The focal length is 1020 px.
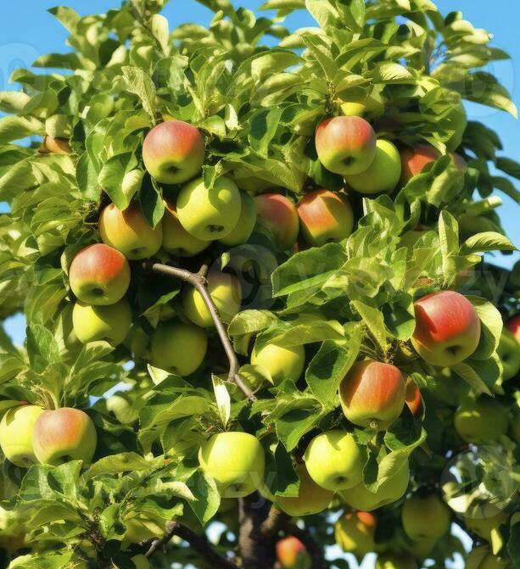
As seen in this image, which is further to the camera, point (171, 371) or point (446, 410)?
point (446, 410)

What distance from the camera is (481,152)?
514 cm

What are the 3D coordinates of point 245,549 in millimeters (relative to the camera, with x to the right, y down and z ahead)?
(-74, 1357, 5220)

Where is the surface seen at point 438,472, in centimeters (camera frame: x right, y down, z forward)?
(92, 97, 523)

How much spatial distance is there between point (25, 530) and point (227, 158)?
2.06 meters

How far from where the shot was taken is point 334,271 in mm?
3359

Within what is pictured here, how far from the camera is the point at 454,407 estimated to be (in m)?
5.24

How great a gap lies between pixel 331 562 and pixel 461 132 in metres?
2.87

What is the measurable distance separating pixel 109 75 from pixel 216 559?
221cm

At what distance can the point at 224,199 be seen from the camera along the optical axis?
376 cm

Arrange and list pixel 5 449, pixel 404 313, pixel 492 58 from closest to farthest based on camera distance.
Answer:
pixel 404 313 → pixel 5 449 → pixel 492 58

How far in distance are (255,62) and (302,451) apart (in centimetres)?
160

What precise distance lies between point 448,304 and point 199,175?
111cm

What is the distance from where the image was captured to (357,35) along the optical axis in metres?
4.34

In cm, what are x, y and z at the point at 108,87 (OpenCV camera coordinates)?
(-69, -89, 464)

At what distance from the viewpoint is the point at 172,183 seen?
3894mm

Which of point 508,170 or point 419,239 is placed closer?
point 419,239

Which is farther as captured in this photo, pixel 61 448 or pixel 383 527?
pixel 383 527

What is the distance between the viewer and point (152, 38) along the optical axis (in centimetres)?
507

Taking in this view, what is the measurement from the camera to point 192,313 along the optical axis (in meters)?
4.03

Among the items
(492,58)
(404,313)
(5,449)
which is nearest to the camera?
(404,313)

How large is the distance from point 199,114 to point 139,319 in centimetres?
86

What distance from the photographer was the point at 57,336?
4227 mm
